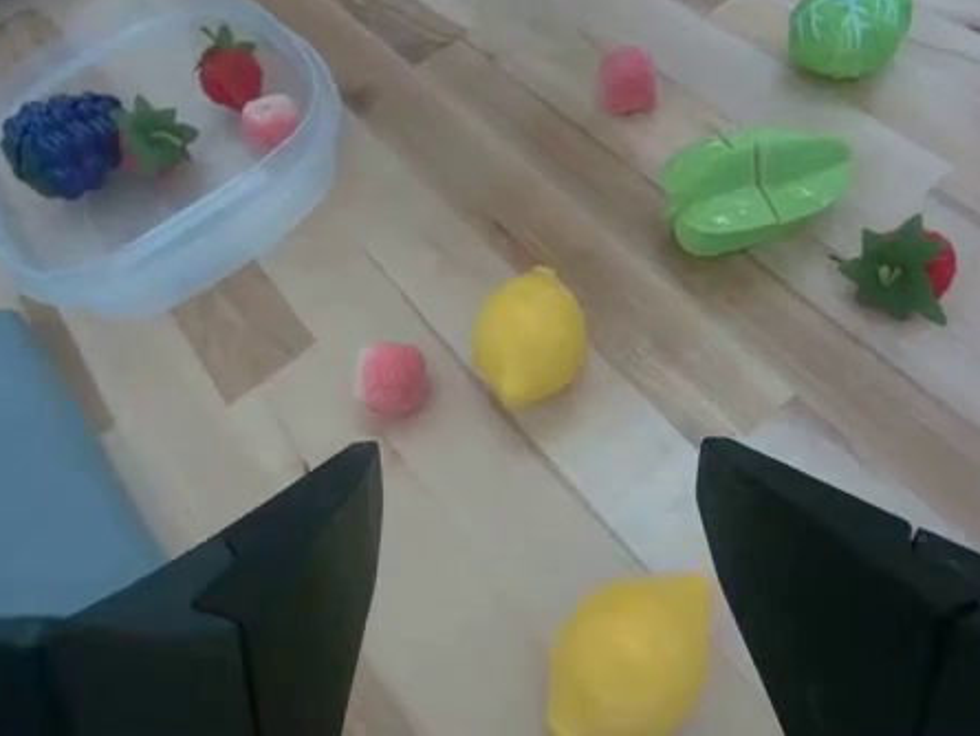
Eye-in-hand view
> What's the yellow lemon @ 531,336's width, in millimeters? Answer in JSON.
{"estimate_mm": 44}
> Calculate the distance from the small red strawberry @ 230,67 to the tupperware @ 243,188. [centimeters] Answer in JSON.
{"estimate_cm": 9}
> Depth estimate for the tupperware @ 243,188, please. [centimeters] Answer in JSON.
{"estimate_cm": 31}
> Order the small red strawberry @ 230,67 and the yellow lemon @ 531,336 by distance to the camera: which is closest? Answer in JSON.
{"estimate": "yellow lemon"}
